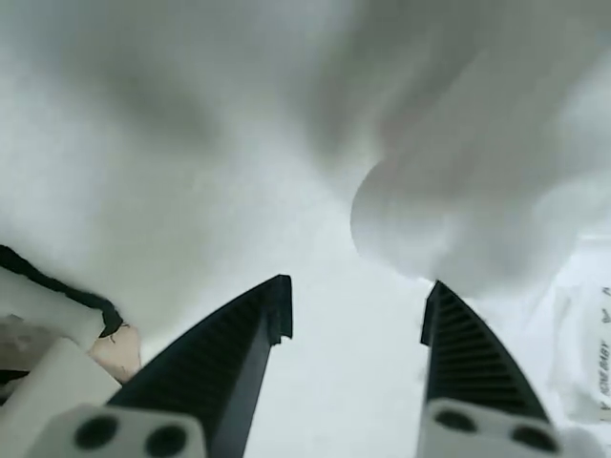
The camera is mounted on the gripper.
depth reading for pixel <10, 275> = 16.6 cm.
farther one between pixel <386, 366> and pixel <410, 125> = Pixel <386, 366>.
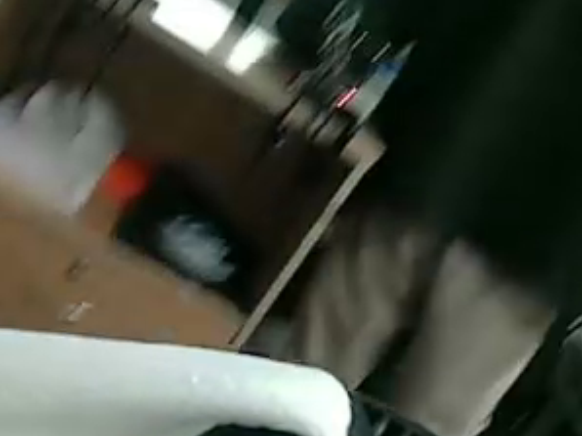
depth reading for pixel <51, 171> = 159.3 cm.
